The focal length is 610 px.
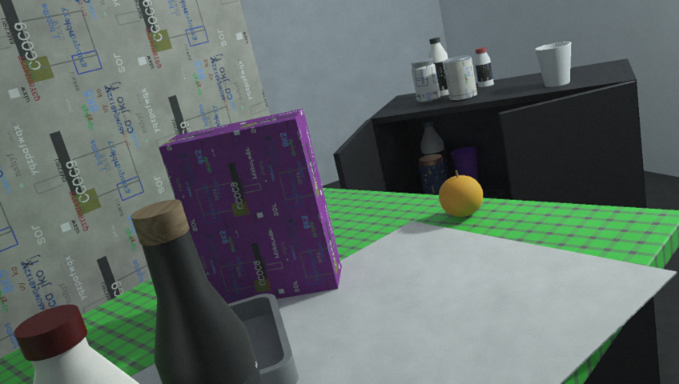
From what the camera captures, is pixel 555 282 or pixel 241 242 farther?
pixel 241 242

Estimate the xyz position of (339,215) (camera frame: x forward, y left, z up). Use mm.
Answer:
(986, 1, -38)

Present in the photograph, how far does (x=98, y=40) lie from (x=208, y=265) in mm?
444

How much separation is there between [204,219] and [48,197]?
0.333 m

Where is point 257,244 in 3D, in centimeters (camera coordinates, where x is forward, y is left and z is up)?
(72.0, 9.7, -6.2)

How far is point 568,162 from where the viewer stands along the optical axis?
1.438 m

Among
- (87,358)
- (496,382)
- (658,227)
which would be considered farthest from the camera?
(658,227)

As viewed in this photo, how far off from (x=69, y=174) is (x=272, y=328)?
45.8 cm

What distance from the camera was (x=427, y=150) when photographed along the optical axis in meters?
1.829

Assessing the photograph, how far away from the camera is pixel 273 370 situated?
1.796 feet

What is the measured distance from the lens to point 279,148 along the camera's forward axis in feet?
2.233

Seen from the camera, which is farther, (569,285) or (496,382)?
(569,285)

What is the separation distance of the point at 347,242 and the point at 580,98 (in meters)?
0.807

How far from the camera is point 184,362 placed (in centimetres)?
36.1

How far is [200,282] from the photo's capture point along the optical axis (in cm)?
36.9

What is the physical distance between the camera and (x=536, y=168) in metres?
1.435

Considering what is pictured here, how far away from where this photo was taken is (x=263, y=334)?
660 mm
